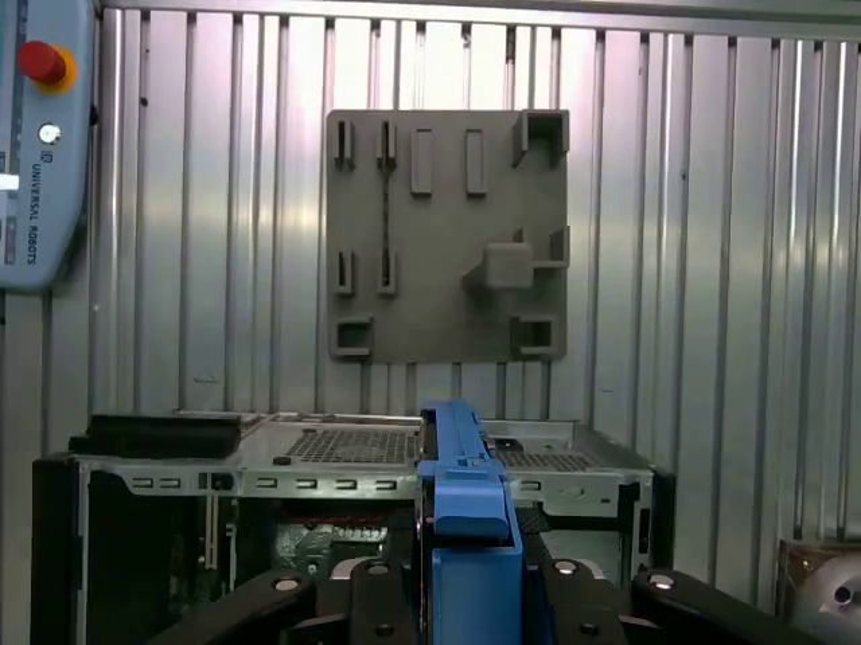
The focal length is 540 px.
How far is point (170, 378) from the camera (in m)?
0.467
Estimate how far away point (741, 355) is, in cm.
48.0
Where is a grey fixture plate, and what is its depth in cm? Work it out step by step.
Pixel: (459, 281)
Endpoints: (447, 112), (447, 360)
Apparent size = 360 - 112 = 248 px
Actual size: about 21.5 cm
Distance = focal length * actual size / apparent size = 540 * 21.5 / 248 = 46.8 cm
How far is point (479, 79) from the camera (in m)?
0.470
